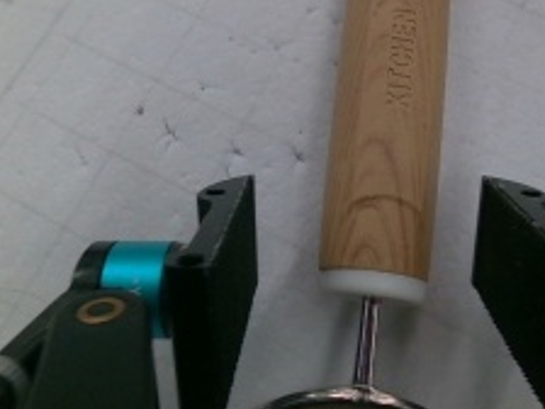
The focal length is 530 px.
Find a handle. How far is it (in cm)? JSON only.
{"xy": [385, 132], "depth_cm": 10.2}
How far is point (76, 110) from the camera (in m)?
0.124
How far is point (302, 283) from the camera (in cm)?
11.5
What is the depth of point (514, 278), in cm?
8.3
